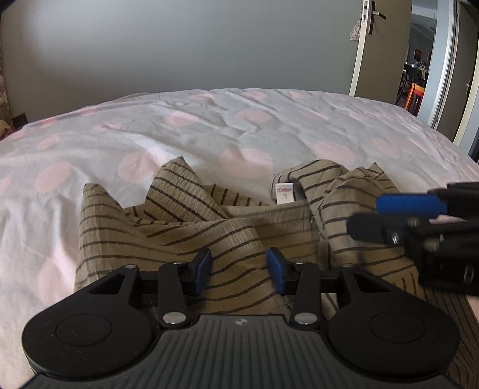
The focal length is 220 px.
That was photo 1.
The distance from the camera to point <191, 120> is 0.388 m.
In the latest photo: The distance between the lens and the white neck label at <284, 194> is 0.190 m.
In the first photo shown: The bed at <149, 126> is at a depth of 0.361 m.
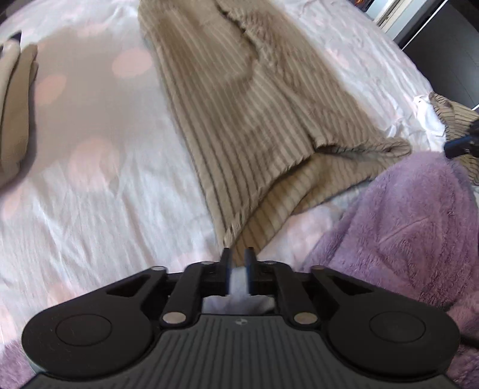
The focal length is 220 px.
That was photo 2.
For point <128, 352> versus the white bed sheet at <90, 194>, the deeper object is the white bed sheet at <90, 194>.
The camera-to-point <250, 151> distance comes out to 0.257 m.
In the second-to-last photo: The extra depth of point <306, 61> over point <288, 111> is 0.705 m.
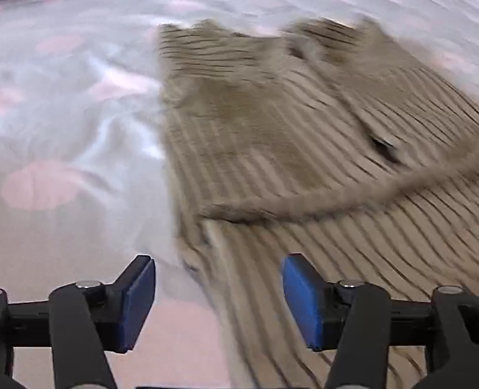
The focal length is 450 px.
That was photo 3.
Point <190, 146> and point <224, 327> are 0.151 m apart.
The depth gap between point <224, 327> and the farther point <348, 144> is 0.118 m.
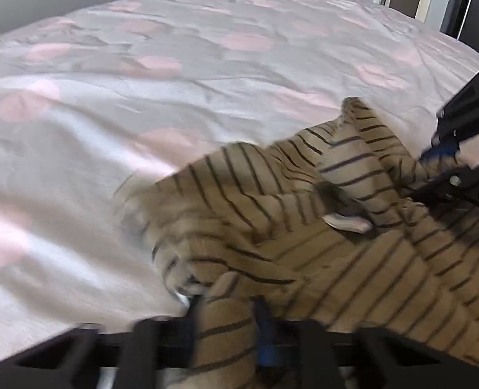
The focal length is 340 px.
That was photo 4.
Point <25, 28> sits 0.489 m from the camera.
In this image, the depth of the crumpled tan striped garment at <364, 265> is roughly 0.153 m.
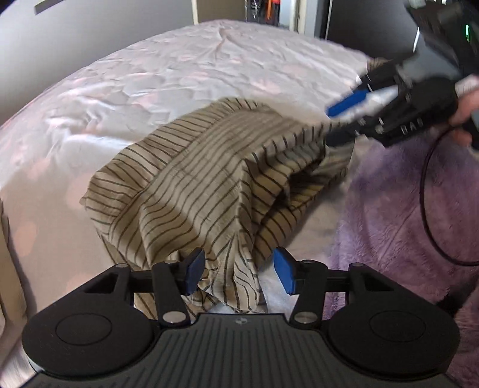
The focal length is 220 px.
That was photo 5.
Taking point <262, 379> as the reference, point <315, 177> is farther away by 0.225 m.
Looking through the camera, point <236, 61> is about 0.543 m away.
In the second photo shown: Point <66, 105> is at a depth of 0.224 m.
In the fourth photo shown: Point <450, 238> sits 0.186 m from the camera.
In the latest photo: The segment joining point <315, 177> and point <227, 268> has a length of 0.155 m.
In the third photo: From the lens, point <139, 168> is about 0.352 m away.
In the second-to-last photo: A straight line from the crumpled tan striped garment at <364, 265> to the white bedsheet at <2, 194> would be 0.228 m long.
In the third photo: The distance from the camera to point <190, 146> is 0.341 m.
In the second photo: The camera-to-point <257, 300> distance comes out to 0.229 m.
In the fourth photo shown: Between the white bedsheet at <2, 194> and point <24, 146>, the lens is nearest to the white bedsheet at <2, 194>.
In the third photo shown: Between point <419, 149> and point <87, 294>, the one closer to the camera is point <87, 294>.
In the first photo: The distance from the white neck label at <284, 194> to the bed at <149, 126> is 0.293 m.
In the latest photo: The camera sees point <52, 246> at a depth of 0.238 m.
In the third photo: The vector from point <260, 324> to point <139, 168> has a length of 0.177 m.
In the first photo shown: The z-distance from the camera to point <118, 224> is 0.131 m.
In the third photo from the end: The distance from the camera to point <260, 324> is 0.227 m.
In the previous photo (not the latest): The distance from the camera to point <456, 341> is 0.124 m.
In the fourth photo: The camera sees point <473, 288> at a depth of 0.152 m.
